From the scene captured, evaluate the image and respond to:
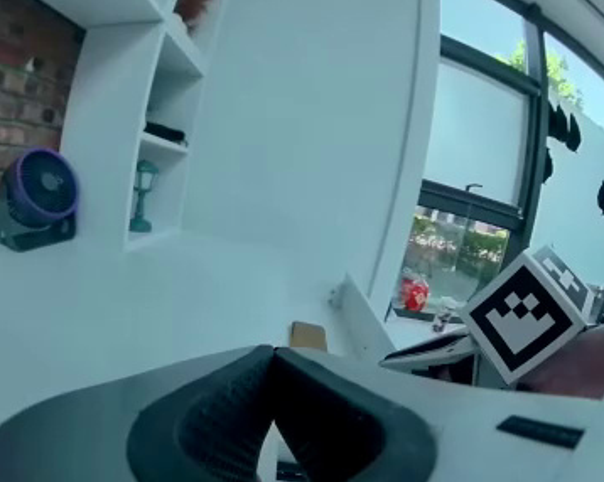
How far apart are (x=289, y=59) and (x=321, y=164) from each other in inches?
14.77

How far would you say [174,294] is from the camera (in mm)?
370

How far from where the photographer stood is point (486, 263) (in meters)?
1.49

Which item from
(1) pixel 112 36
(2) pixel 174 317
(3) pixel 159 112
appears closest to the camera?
(2) pixel 174 317

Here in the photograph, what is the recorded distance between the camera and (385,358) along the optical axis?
259 millimetres

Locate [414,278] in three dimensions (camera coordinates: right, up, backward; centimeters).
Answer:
(64.8, -22.2, -143.7)

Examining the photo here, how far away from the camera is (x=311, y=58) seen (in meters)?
0.75

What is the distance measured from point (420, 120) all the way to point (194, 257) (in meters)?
0.94

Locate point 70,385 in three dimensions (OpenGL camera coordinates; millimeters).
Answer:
(-194, -131, -152)

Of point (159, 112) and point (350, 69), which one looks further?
point (350, 69)

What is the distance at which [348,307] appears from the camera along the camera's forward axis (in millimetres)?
708

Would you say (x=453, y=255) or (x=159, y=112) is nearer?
(x=159, y=112)

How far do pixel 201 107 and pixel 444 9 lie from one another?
60.98 inches

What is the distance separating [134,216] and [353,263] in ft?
2.48

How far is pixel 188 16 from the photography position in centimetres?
52.7

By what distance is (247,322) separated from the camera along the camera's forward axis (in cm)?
35.4

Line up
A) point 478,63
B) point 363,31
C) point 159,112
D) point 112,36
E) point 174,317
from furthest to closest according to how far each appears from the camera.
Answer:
point 478,63 > point 363,31 > point 159,112 > point 112,36 > point 174,317

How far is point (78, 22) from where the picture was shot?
0.33 meters

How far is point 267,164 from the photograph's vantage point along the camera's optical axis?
0.80m

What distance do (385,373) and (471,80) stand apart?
5.740 ft

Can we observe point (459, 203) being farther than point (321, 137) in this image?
Yes

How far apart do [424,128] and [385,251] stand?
1.658 ft

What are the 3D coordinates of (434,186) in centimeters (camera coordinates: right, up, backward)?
(68.7, 27.2, -124.3)
